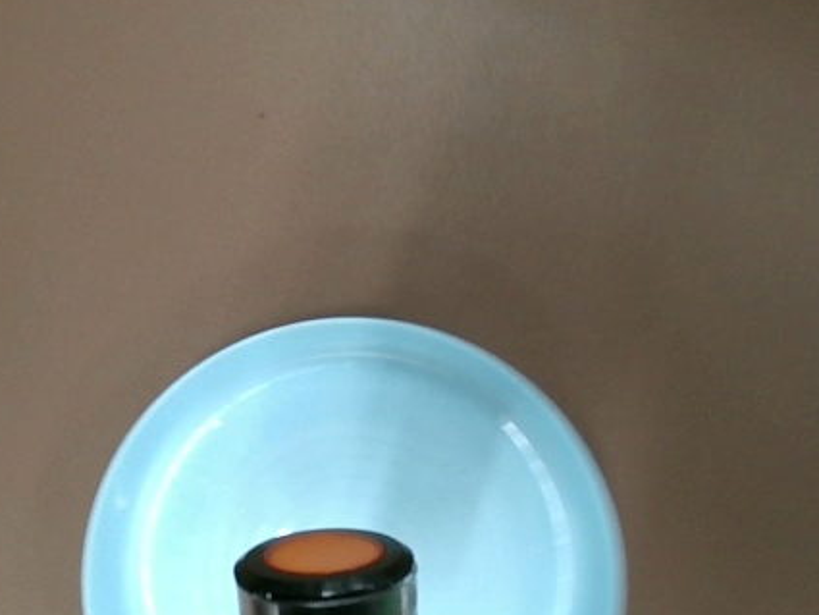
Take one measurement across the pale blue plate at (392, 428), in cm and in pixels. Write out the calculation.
True size ≈ 18.1 cm
Opposite edges: (97, 500), (621, 549)
Size in pixels = sqrt((621 - 97)^2 + (549 - 500)^2) = 526 px
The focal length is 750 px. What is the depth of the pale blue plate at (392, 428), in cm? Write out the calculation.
Distance = focal length * true size / size in pixels = 750 * 18.1 / 526 = 25.8 cm
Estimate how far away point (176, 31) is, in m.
0.27
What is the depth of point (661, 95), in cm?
27.0
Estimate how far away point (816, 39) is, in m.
0.27
